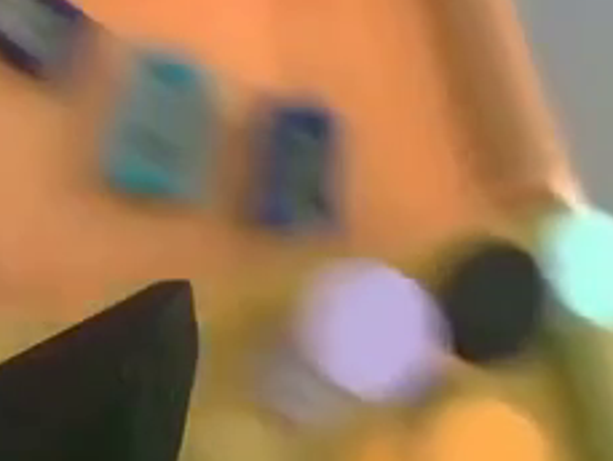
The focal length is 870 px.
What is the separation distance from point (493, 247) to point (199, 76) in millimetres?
160

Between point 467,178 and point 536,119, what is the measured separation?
50 mm

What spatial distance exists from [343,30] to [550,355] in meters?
0.186

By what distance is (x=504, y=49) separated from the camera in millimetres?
392

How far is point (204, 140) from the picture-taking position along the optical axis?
392mm

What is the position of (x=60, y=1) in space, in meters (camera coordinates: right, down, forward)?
(-0.104, -0.099, 0.379)

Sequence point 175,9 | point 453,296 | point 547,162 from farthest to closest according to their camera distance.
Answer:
1. point 175,9
2. point 547,162
3. point 453,296

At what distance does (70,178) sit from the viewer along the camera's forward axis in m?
0.376

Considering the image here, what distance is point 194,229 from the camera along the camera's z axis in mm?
380

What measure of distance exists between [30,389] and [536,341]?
23.9 centimetres

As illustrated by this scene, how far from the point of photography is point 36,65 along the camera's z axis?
1.217 feet

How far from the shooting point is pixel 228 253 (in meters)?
0.381

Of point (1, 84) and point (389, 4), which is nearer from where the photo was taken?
point (1, 84)

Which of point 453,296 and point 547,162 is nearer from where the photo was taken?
point 453,296

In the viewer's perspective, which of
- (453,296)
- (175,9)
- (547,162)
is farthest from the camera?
(175,9)

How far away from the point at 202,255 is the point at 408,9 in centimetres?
16.7

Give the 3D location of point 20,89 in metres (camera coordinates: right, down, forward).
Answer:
(-0.120, -0.060, 0.381)

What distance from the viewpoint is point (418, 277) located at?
307 millimetres

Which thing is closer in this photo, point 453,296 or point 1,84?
point 453,296

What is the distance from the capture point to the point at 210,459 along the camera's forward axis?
0.358 metres

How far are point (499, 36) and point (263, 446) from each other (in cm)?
21.0

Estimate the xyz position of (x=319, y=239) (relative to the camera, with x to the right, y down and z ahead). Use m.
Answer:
(0.007, 0.004, 0.387)

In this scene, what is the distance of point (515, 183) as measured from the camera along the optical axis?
0.385 metres
